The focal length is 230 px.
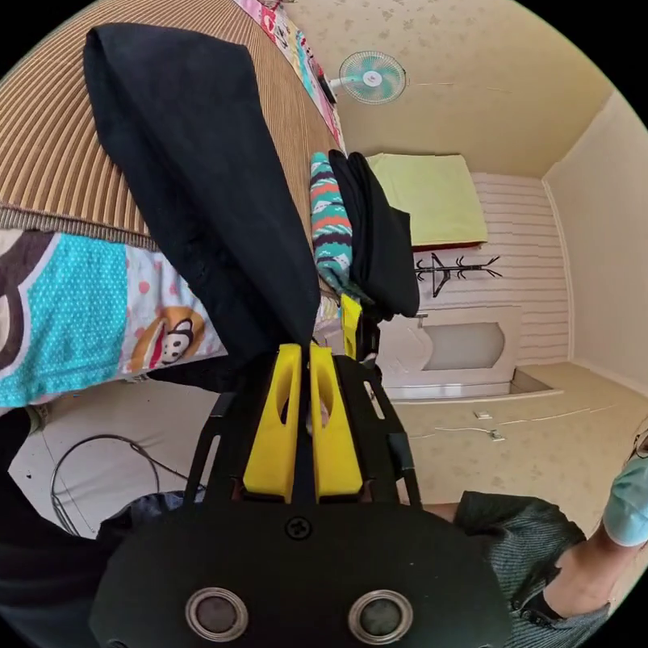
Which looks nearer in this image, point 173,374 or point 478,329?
point 173,374

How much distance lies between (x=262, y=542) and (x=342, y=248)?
1.413ft

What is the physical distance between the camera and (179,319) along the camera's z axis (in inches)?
5.70

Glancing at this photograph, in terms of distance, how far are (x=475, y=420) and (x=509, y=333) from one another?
123.7 centimetres

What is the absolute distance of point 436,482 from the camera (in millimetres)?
637

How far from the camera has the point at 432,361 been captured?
1.96m

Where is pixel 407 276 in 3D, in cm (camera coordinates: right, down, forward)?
(20.9, -12.2, 55.1)

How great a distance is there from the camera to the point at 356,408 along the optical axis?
8.4 cm

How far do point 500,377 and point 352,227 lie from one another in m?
2.24

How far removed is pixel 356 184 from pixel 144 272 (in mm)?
456

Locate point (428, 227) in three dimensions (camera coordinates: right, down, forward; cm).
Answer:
(87.3, -81.8, 173.2)

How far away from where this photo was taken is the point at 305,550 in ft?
0.11

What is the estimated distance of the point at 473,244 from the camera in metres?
1.75

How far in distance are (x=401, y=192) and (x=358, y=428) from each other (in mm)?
2104

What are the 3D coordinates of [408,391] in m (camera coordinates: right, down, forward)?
(0.817, 0.629, 2.025)

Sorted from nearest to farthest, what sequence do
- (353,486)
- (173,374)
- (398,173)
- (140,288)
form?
(353,486) → (140,288) → (173,374) → (398,173)

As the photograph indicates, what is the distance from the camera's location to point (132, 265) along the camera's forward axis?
0.10m

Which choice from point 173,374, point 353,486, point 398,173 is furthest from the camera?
point 398,173

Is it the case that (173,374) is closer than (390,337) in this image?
Yes

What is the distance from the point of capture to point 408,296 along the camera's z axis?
1.936ft

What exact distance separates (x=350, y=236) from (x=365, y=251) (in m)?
0.04

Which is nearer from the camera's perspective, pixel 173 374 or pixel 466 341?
pixel 173 374

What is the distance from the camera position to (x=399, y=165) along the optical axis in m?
1.67
